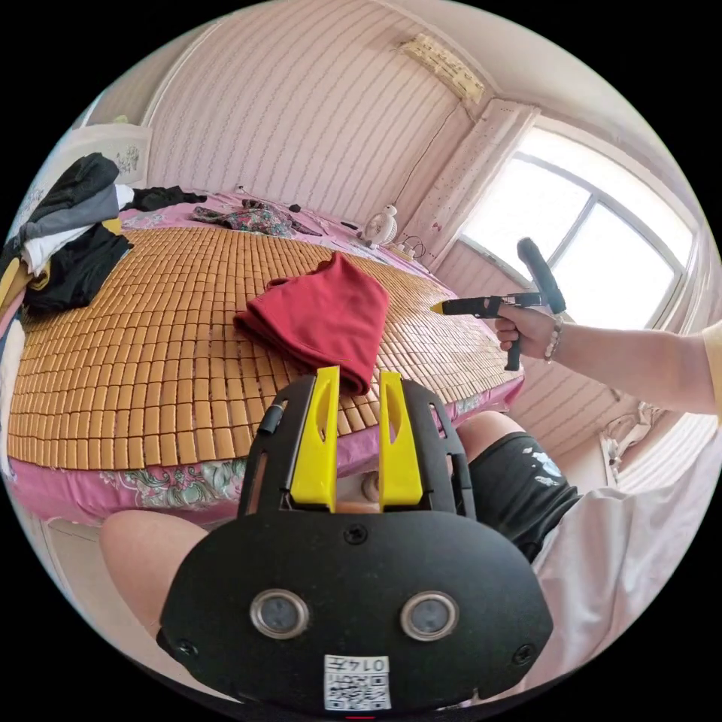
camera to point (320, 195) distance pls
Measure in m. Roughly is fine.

Estimated at 1.5 m.

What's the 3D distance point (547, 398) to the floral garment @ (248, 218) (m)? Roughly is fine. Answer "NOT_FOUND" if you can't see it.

2.2 m

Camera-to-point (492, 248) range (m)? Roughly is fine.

Its depth is about 1.6 m.

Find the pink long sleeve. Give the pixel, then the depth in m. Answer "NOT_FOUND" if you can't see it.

NOT_FOUND

